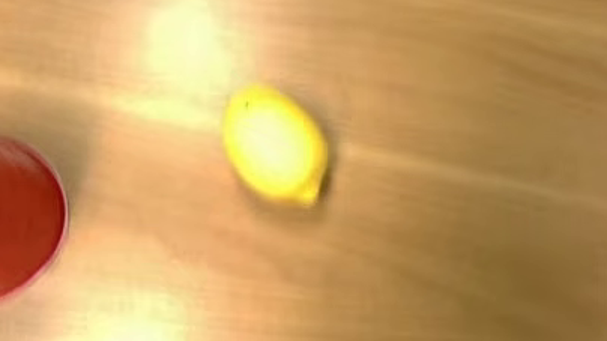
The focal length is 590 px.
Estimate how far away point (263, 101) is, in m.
0.299
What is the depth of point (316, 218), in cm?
33.4
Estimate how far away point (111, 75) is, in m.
0.343
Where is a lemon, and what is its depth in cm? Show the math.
Location: (272, 147)
Edges: (230, 102), (319, 191)
Span in pixels = sqrt((319 - 230)^2 + (191 - 102)^2) = 126 px
True span: about 6.5 cm
Depth = focal length * true span / span in pixels = 590 * 6.5 / 126 = 30.4 cm
